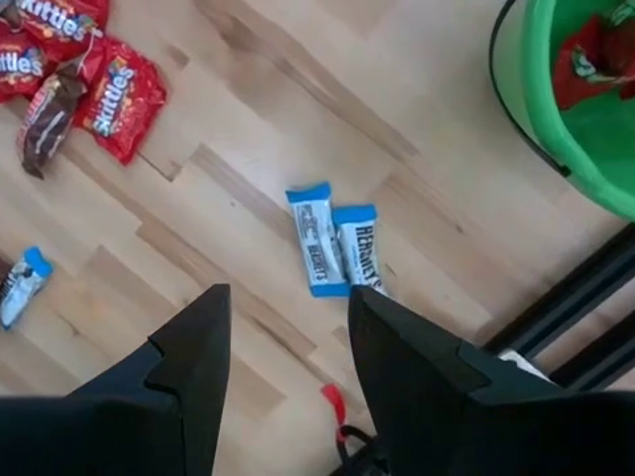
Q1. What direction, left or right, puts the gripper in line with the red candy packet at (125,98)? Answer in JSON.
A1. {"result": "left"}

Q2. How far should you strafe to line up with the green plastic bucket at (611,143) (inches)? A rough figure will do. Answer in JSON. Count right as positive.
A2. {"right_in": 9}

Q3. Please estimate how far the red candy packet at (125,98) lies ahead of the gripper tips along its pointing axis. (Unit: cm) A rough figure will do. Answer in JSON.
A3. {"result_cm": 26}

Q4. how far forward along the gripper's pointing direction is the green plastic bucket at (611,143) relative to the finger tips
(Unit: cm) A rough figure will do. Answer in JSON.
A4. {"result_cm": 19}

